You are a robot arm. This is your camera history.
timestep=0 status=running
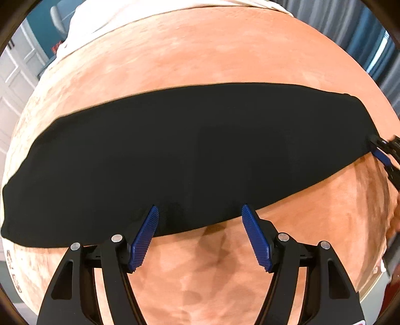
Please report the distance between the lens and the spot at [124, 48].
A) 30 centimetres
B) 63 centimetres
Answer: A)
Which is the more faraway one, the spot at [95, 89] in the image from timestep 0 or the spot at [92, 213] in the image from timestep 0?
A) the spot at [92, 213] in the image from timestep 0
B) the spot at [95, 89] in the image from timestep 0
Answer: B)
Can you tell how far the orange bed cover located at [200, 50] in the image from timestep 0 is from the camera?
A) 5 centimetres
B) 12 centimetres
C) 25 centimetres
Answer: C)
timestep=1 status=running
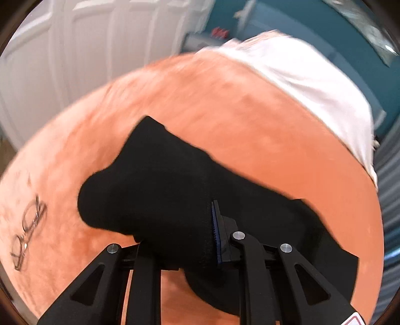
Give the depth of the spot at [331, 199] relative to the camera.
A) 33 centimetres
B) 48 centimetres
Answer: A)
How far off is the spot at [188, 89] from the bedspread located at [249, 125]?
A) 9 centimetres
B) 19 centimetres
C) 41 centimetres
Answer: B)
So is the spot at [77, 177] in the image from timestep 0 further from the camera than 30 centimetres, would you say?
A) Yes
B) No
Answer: B)
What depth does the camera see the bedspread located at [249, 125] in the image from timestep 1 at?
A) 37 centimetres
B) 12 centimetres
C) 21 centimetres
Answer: A)
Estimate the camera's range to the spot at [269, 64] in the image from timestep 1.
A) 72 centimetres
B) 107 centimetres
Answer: A)
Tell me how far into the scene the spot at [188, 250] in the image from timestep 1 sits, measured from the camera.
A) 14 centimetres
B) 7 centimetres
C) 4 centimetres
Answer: B)
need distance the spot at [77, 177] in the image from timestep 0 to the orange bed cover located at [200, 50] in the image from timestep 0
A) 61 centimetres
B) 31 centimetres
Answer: B)
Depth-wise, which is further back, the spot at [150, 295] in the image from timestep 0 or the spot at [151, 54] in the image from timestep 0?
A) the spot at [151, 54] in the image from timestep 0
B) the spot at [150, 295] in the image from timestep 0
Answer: A)
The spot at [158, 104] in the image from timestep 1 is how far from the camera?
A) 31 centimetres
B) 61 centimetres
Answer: A)
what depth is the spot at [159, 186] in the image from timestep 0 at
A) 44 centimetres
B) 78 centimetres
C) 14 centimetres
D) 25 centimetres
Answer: C)
